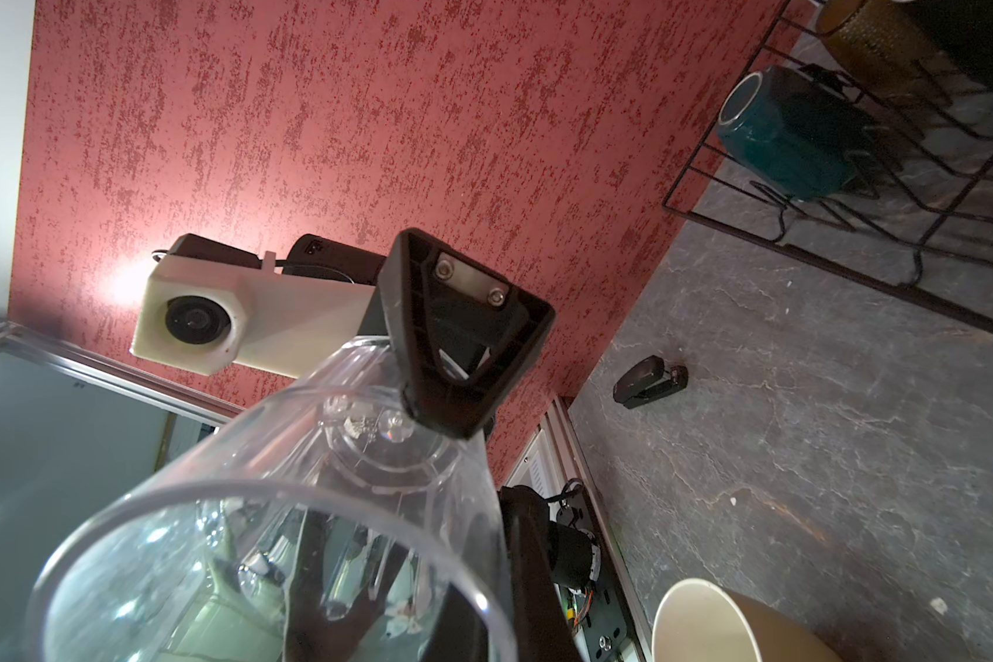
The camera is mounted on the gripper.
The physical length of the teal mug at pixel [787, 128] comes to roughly 13 cm.
